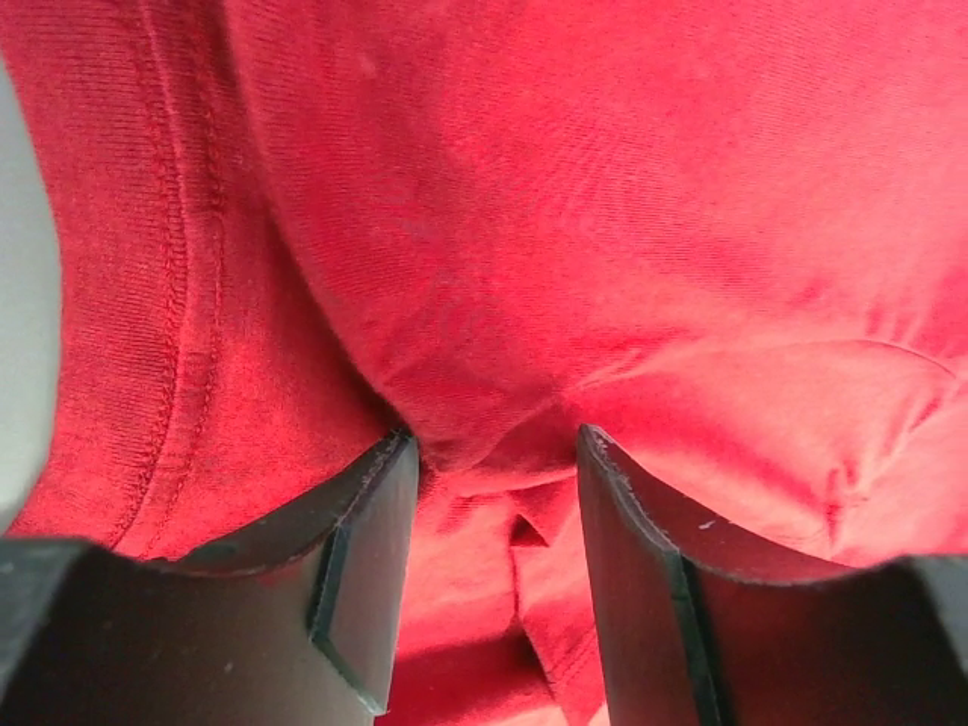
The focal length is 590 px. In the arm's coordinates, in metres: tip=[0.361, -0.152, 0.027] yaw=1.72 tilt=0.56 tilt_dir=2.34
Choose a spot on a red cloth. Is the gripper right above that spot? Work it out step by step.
Red cloth: pixel (495, 226)
Spot straight below the gripper: (495, 440)
Offset right in the picture ≈ 0.002 m
Offset up in the picture ≈ 0.054 m
Picture right, in the arm's axes = (cos(yaw), sin(yaw)) = (cos(1.72), sin(1.72)) = (-0.149, 0.989)
Picture up, in the arm's axes = (-sin(yaw), cos(yaw)) = (-0.989, -0.149)
Move = offset right × picture right + offset up × picture up = 0.002 × (-0.149, 0.989) + 0.054 × (-0.989, -0.149) = (-0.054, -0.006) m
Target = tip + move = (0.361, -0.152) + (-0.054, -0.006) = (0.307, -0.158) m
Length of the move = √((-0.054)² + (-0.006)²) = 0.054 m
Lined up (within 0.02 m)? 0.054 ≥ 0.02, so no
